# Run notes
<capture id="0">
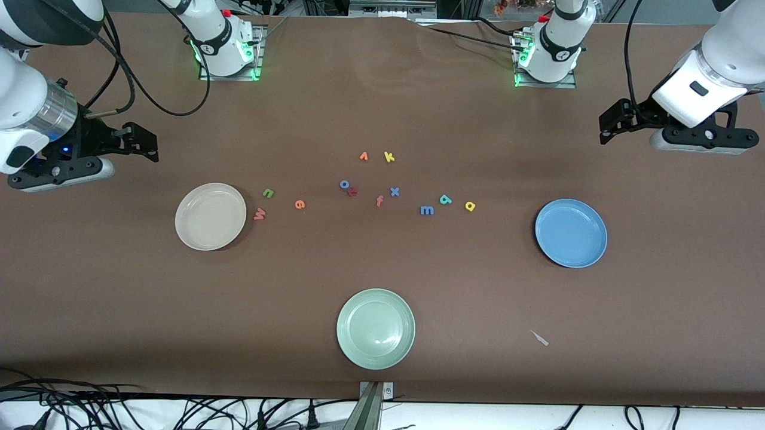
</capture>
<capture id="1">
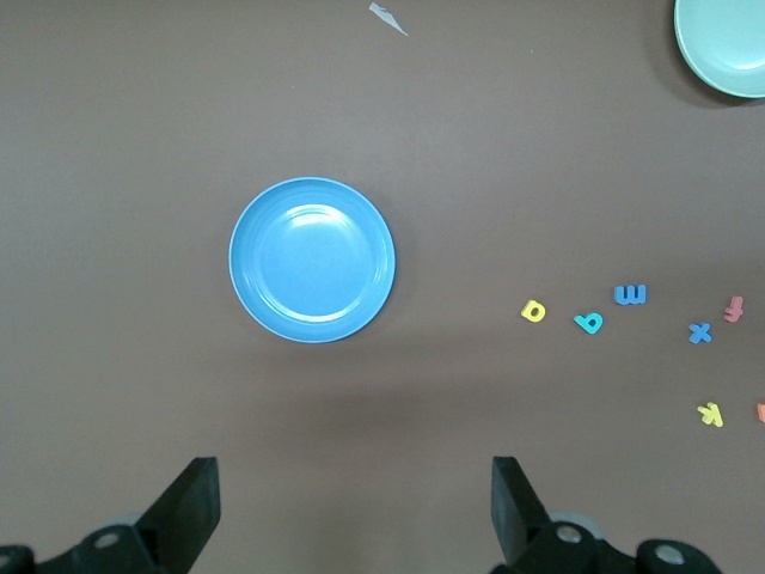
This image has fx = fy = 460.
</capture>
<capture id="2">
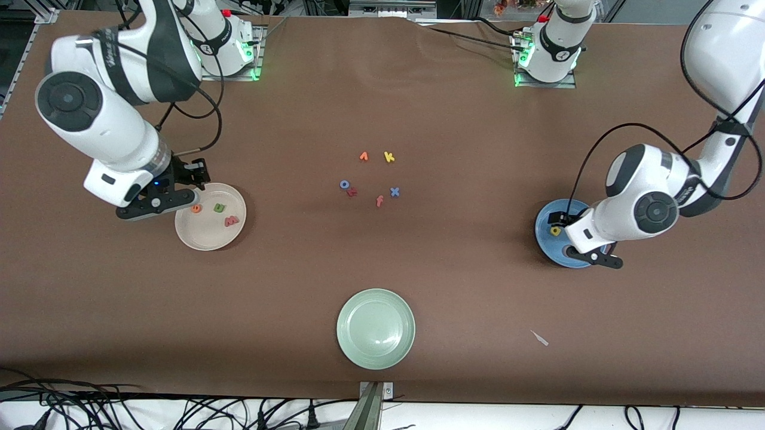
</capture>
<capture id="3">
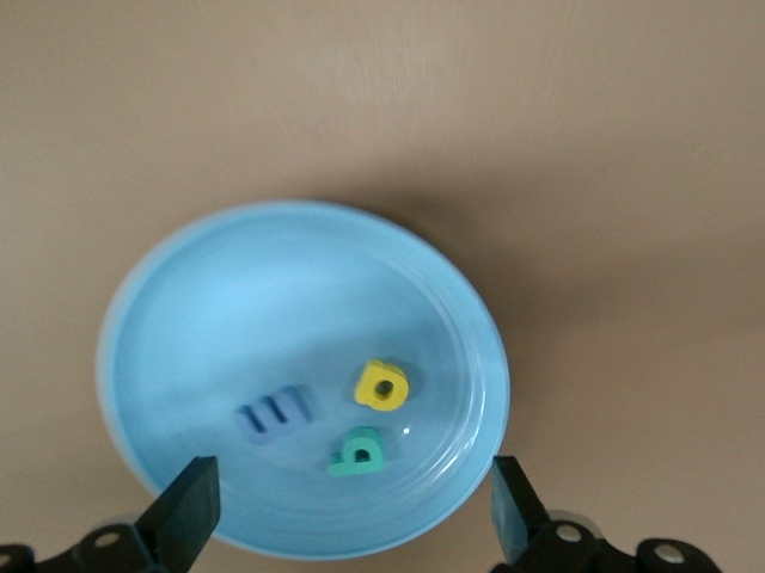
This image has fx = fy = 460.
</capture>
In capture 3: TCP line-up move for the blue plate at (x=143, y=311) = 10.5 centimetres left / 4.8 centimetres up
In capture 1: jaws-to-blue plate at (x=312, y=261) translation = 8.1 centimetres left / 6.4 centimetres up / 41.2 centimetres forward
